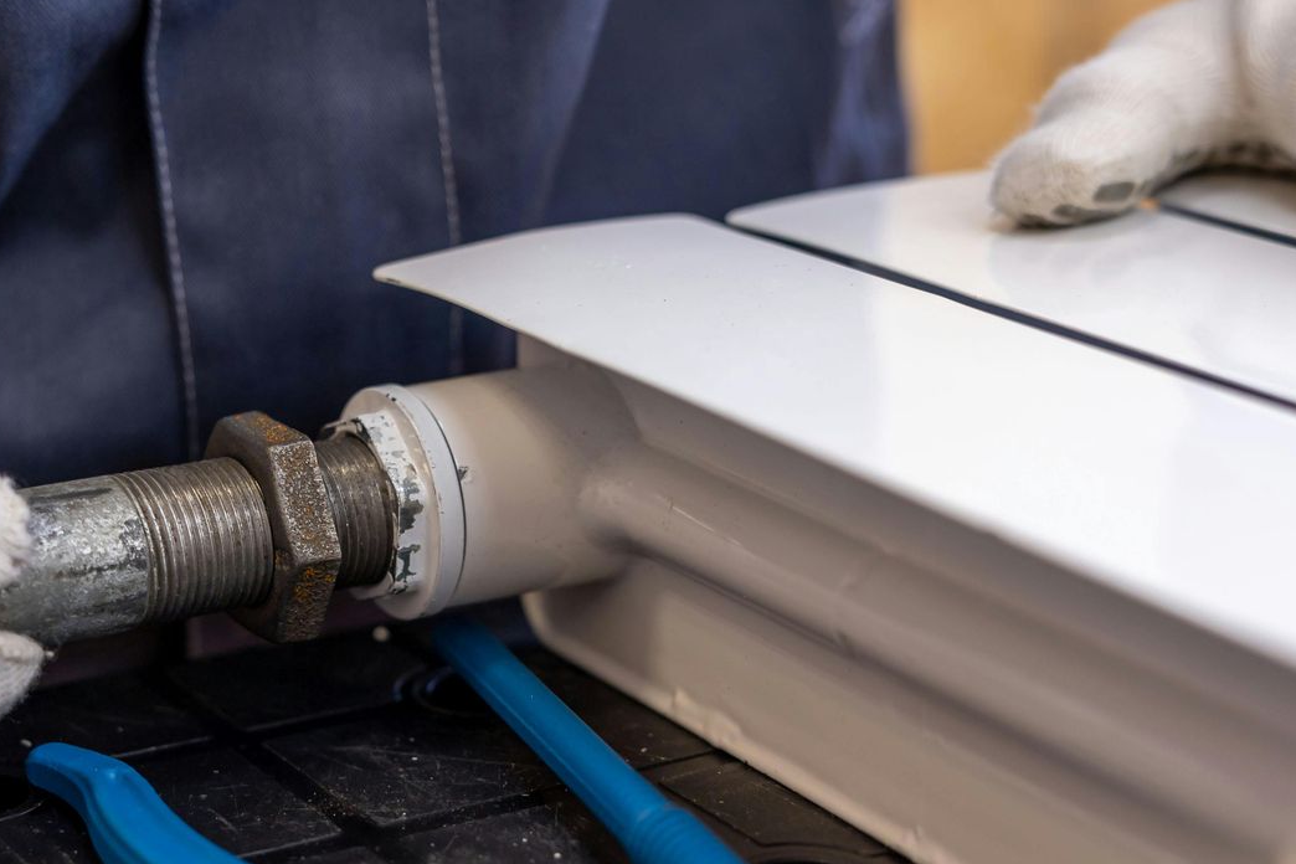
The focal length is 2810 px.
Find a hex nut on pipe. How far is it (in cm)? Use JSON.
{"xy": [287, 524], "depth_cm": 43.8}
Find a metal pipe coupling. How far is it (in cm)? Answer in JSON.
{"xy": [147, 550], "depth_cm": 43.1}
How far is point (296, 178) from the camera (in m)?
0.518
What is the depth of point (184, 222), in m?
0.509
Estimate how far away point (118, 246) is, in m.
0.514
